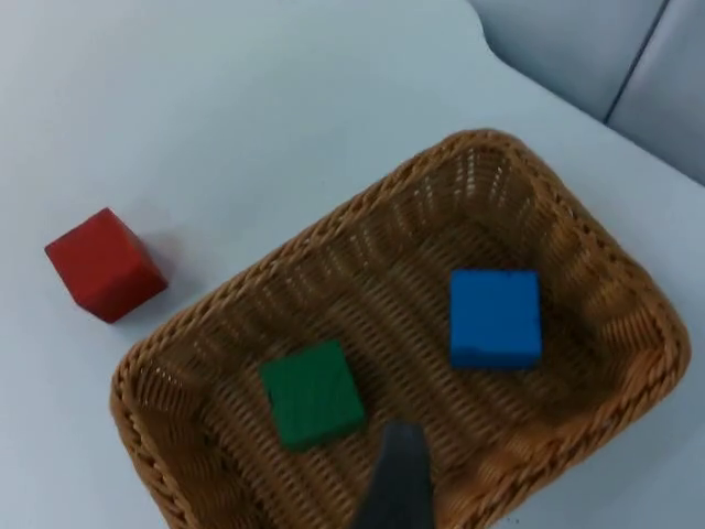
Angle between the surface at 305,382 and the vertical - 90 deg
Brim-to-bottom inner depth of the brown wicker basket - 6cm
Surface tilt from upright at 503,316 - 89 deg
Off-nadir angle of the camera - 20 deg
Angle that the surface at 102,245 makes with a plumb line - 90 deg
